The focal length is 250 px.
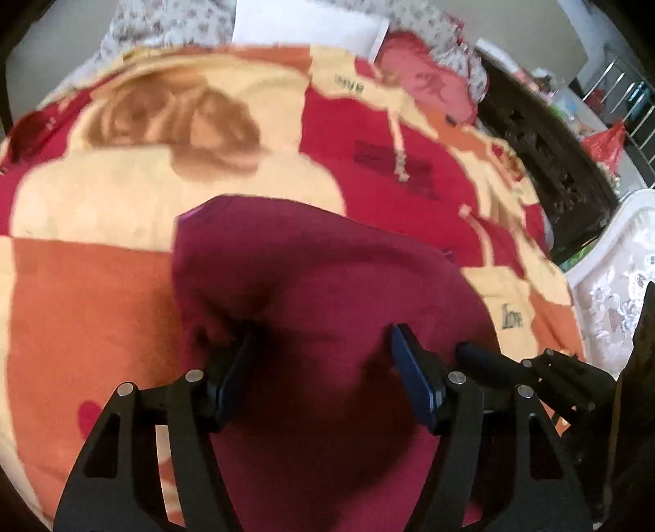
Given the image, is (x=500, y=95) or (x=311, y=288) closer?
(x=311, y=288)

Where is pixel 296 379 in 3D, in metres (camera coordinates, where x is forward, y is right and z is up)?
(0.100, -0.011, -0.048)

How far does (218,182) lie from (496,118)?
1256mm

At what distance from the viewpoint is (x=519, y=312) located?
0.212 metres

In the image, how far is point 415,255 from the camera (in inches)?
4.74

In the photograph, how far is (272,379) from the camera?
0.324 ft

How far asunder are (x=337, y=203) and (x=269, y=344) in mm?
99

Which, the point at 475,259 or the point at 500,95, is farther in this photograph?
the point at 500,95

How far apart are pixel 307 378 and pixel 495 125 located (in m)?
1.278

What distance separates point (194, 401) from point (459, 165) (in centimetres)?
41.5

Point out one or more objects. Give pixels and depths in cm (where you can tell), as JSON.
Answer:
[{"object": "white ornate chair", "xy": [614, 295]}, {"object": "dark red garment", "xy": [327, 295], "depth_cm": 10.5}, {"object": "dark wooden cabinet", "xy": [544, 151]}]

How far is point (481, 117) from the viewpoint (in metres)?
0.868

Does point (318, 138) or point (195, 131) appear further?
point (318, 138)

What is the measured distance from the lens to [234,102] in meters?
0.200

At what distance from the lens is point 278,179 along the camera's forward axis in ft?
0.507

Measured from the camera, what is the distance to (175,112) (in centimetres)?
16.9

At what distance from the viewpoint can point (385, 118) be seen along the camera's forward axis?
293 mm

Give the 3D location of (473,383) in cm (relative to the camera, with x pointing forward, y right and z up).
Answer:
(6.9, 5.2, -4.0)
